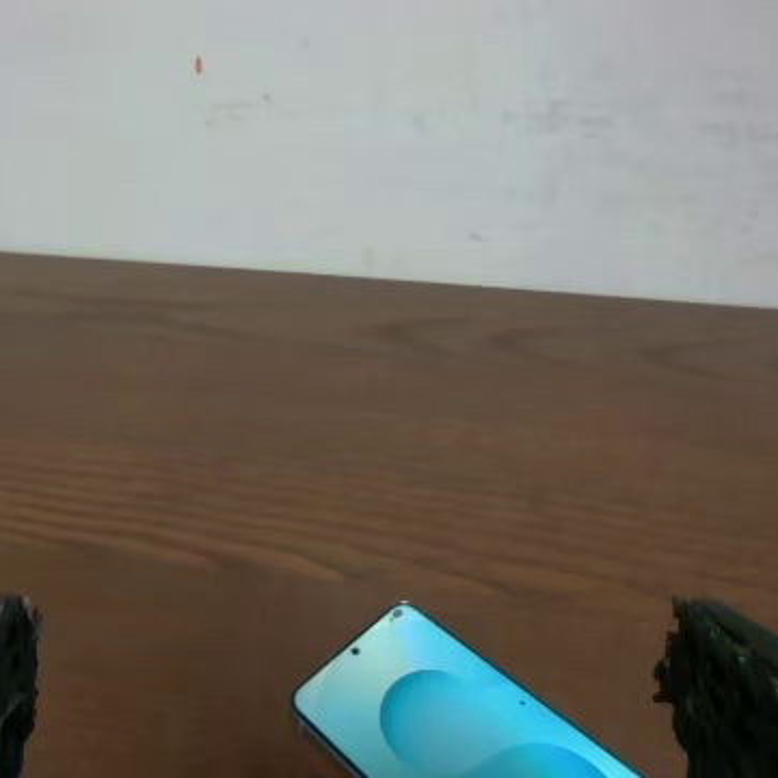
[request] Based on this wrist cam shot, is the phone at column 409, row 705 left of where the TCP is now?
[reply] No.
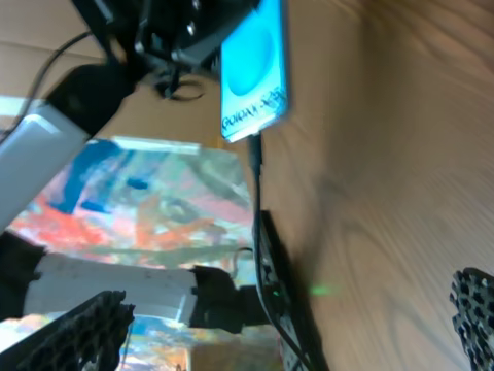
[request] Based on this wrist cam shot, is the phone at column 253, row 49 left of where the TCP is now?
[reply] Yes.
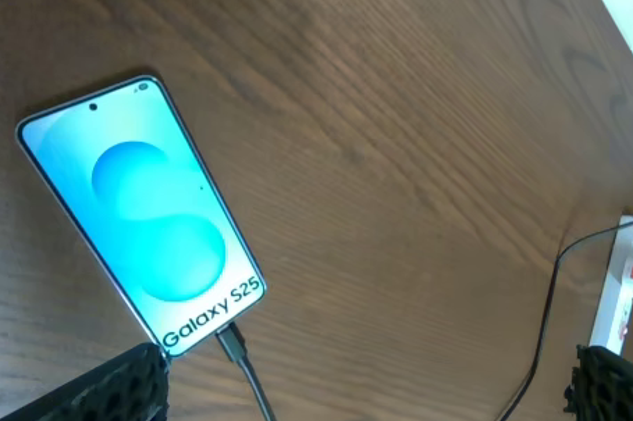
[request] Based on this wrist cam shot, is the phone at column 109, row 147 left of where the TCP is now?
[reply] Yes.
